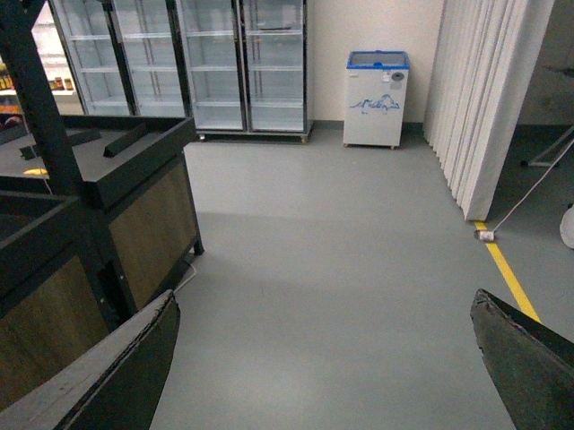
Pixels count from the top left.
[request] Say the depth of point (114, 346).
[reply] 2.9 inches.
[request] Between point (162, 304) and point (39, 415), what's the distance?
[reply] 1.4 inches.
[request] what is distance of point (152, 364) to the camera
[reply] 3.3 inches.
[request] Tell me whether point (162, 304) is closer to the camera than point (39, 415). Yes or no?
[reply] No.
